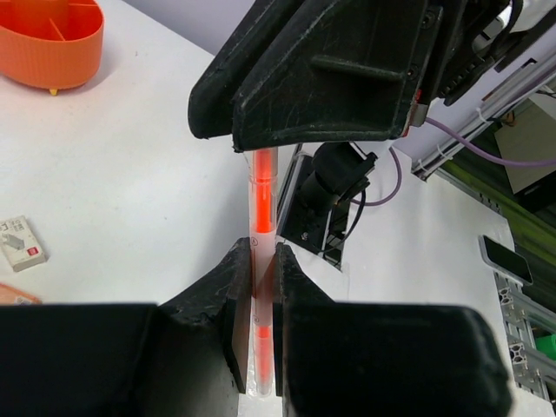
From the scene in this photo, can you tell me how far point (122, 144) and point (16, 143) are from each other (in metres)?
0.124

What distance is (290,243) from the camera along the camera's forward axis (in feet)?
1.720

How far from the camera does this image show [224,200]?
518mm

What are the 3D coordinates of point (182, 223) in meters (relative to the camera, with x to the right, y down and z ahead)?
(-0.130, 0.016, 0.466)

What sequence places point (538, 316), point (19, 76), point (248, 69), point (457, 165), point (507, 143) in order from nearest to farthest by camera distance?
point (248, 69)
point (19, 76)
point (538, 316)
point (457, 165)
point (507, 143)

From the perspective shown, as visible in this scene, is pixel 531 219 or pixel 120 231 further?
pixel 531 219

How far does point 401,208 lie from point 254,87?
0.680m

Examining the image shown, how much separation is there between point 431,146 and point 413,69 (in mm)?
738

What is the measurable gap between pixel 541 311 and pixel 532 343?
0.293 feet

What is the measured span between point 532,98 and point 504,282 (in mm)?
387

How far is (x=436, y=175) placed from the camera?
853 mm

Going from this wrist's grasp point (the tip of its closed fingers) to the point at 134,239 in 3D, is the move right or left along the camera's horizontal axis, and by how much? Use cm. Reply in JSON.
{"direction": "left", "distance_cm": 17.3}

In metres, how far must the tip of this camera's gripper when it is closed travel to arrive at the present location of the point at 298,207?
0.417

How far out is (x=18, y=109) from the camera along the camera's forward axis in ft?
1.461

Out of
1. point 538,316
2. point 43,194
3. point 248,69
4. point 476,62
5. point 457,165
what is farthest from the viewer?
point 457,165

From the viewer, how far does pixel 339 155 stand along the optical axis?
47.9 cm

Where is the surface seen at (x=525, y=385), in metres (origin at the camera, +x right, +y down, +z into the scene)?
(0.441, 0.310, 0.602)

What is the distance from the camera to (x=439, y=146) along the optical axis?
777 mm

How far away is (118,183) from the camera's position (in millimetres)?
454

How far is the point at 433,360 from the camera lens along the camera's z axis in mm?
31

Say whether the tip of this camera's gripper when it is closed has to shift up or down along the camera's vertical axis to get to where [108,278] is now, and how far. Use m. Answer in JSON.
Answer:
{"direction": "down", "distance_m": 0.059}

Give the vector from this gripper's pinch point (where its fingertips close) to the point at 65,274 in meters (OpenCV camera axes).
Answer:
(-0.226, 0.052, 0.220)

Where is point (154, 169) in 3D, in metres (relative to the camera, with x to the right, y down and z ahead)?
(-0.178, -0.060, 0.490)

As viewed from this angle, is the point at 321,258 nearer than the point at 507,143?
Yes

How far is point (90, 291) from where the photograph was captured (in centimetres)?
37.1

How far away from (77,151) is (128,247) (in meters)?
0.154
